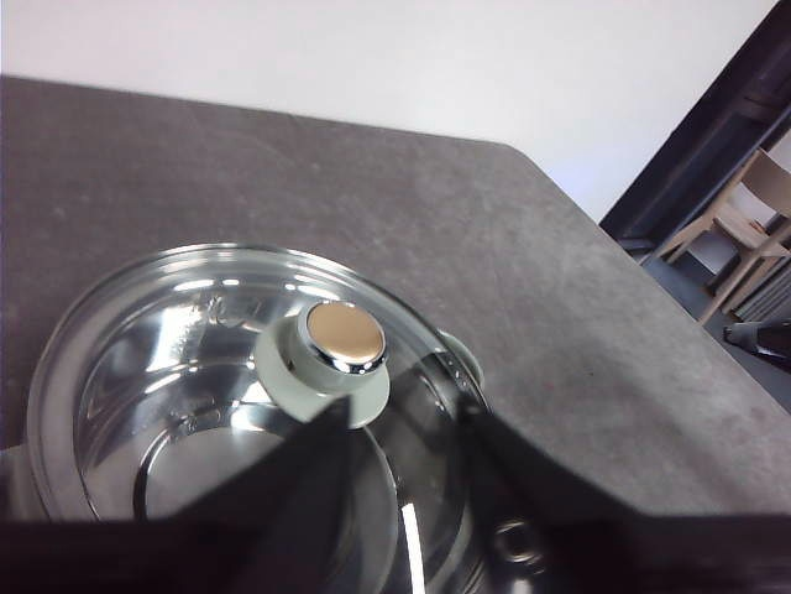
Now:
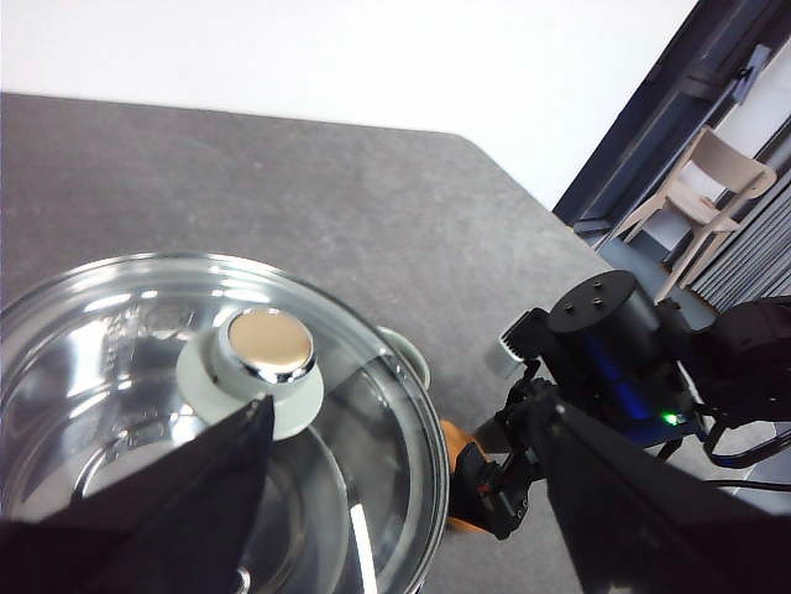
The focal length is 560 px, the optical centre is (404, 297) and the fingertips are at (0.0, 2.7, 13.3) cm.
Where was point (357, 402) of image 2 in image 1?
[413, 404]
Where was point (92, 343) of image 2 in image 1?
[173, 323]
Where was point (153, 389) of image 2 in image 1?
[219, 375]
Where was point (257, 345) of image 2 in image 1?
[333, 335]
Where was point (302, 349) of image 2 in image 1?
[374, 343]
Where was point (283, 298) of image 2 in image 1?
[348, 296]
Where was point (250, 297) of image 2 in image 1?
[318, 293]
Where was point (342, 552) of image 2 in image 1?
[391, 553]
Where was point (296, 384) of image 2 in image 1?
[366, 376]
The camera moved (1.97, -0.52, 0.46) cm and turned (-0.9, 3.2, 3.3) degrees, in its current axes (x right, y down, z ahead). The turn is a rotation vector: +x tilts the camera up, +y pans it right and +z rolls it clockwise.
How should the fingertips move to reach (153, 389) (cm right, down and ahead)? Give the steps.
Same point in image 1: (219, 375)
Lens distortion: small
Without the rotation = (219, 375) rotated by (0.9, -3.2, -3.3) degrees = (189, 379)
Shift in x = 189 - 153 = 36 px
Pixels from centre = 189 - 404 = -215 px
Depth = (focal length · move right - pixels from centre · move ahead) / shift = (560 · 1.97 - (-215) · 0.46) / 36 = (1103.2 - (-98.9)) / 36 = 1202.1 / 36 = 33.4 cm
Right of the camera = (x - centre x) · depth / focal length = (153 - 404) · 33.4 / 560 = -15.0 cm
Down from the camera = (y - centre y) · depth / focal length = (389 - 297) · 33.4 / 560 = 5.5 cm
Offset = (right, down, depth) - fingertips = (-15.0, 5.5, 33.4) - (0.0, 2.7, 13.3) = (-15.0, 2.8, 20.1) cm
Would the fingertips close on that exact spot? no
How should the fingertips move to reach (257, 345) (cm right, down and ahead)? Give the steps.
Same point in image 1: (333, 335)
Lens distortion: small
Without the rotation = (333, 335) rotated by (0.9, -3.2, -3.3) degrees = (303, 331)
Shift in x = 303 - 257 = 46 px
Pixels from centre = 303 - 404 = -101 px
Depth = (focal length · move right - pixels from centre · move ahead) / shift = (560 · 1.97 - (-101) · 0.46) / 46 = (1103.2 - (-46.46)) / 46 = 1149.66 / 46 = 25.0 cm
Right of the camera = (x - centre x) · depth / focal length = (257 - 404) · 25.0 / 560 = -6.6 cm
Down from the camera = (y - centre y) · depth / focal length = (345 - 297) · 25.0 / 560 = 2.1 cm
Offset = (right, down, depth) - fingertips = (-6.6, 2.1, 25.0) - (0.0, 2.7, 13.3) = (-6.6, -0.6, 11.7) cm
Would the fingertips close on that exact spot? no
